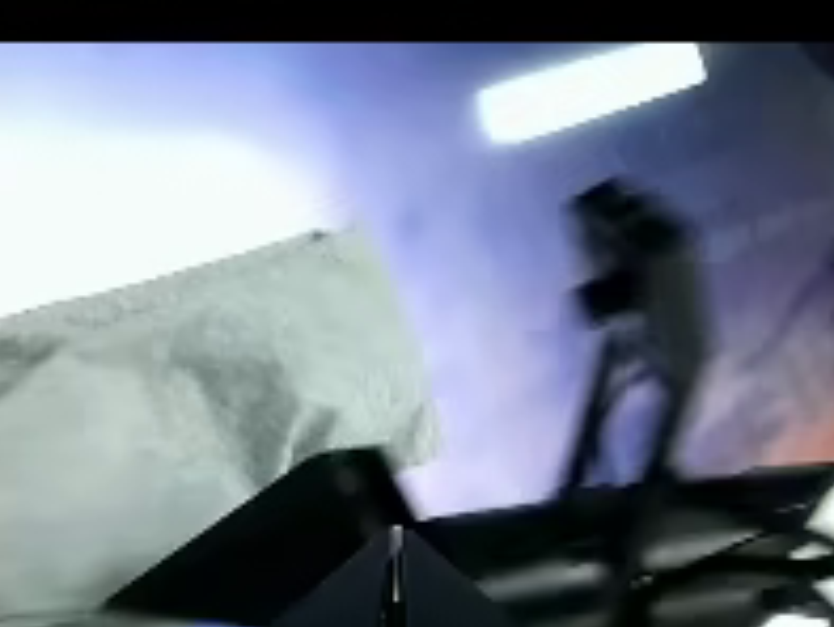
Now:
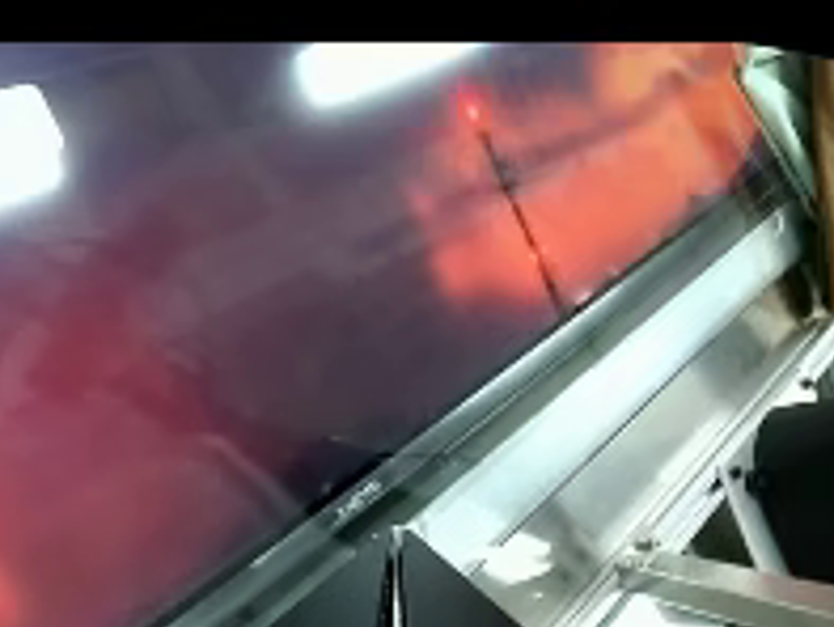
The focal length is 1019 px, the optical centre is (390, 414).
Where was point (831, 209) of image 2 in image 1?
out of view
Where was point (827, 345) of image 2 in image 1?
out of view
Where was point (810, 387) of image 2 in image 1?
out of view
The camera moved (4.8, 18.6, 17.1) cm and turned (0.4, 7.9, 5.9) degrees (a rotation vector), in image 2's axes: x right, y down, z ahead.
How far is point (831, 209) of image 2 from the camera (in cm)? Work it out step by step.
In image 1: out of view, so can't triangulate
Depth ≈ 77.8 cm
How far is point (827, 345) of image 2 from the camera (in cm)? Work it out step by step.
In image 1: out of view, so can't triangulate
Depth ≈ 75.0 cm
